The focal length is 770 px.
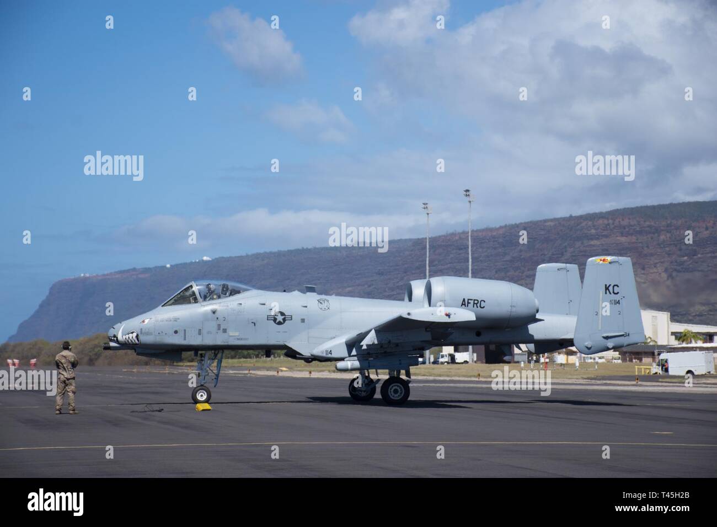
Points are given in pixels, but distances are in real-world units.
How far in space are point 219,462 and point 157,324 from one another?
497 inches

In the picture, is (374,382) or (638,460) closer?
(638,460)

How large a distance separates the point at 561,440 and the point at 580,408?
9.77 m

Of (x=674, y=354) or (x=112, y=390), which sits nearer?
(x=112, y=390)

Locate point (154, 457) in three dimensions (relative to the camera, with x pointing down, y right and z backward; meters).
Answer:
(3.03, -3.18, -12.00)

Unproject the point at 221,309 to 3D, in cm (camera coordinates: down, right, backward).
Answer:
(144, -428, -2408)

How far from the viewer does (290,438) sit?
15.0 meters

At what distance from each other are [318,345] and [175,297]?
15.6ft

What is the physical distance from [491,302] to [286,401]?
25.8ft

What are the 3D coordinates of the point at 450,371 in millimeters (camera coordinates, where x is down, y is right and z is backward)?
(9665, 8281, -69062)

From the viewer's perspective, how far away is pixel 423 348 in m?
23.8

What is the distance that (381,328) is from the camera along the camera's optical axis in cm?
2319

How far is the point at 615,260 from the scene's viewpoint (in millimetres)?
26234

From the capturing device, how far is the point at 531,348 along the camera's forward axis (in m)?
26.6

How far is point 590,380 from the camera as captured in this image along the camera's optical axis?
50.2 meters

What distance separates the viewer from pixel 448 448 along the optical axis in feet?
44.5

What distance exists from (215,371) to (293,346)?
2.94 metres

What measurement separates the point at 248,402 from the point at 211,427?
8.55 m

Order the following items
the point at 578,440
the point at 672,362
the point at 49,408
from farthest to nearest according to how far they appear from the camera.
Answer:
the point at 672,362 → the point at 49,408 → the point at 578,440

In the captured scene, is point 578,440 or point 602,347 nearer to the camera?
point 578,440

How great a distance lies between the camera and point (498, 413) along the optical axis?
867 inches

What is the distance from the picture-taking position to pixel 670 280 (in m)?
38.7
